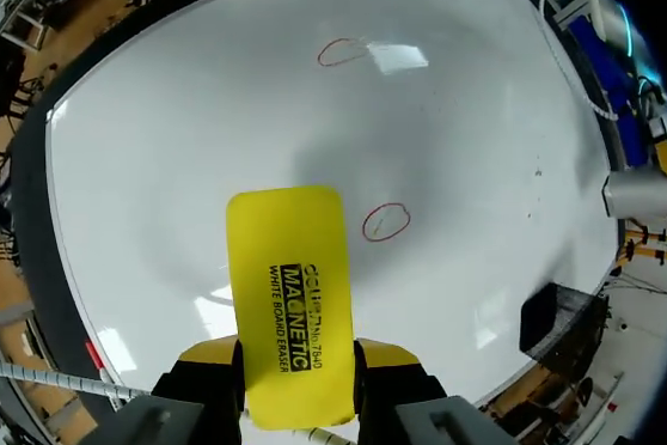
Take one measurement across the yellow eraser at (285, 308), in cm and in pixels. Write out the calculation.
Real span ≈ 4.5 cm
Edge pixels: (236, 312), (349, 304)
Span in pixels = √((349 - 236)² + (312 - 304)²) = 113 px
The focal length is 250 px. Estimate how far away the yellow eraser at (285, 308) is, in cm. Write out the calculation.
Depth = focal length × real span / span in pixels = 250 × 4.5 / 113 = 10.0 cm
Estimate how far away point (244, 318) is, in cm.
9.4
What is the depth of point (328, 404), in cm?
8.8
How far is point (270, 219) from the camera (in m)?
0.10
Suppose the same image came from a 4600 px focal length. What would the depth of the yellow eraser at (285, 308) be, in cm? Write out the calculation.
Depth = focal length × real span / span in pixels = 4600 × 4.5 / 113 = 183.2 cm
